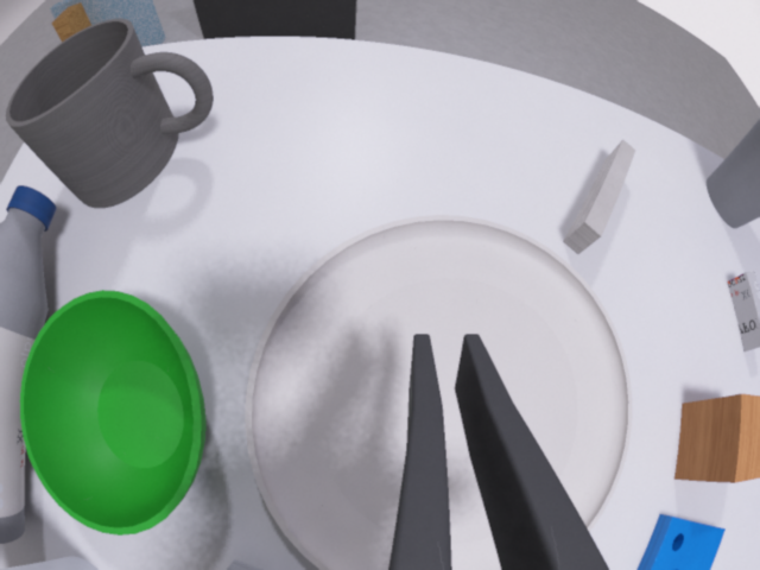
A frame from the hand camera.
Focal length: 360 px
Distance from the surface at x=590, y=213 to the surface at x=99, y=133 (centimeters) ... 24.7 cm
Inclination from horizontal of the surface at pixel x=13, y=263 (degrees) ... 64°
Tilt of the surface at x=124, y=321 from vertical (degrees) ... 28°
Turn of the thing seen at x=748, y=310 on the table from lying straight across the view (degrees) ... 85°
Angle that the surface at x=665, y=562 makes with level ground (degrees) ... 1°
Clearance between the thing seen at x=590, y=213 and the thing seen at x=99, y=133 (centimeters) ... 19.8 cm
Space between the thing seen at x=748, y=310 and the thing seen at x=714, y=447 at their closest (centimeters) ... 5.8 cm
